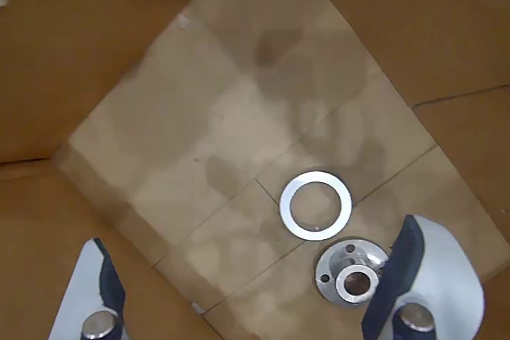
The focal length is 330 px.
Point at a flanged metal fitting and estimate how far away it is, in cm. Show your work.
Pixel: (341, 261)
Edges: (335, 304), (360, 238)
Size in the image = sqrt((360 - 335)^2 + (304 - 238)^2) = 71 px
Actual size: about 5.5 cm
Depth = focal length * actual size / size in the image = 330 * 5.5 / 71 = 25.6 cm
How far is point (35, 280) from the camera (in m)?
0.179
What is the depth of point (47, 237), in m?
0.205
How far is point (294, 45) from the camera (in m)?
0.219
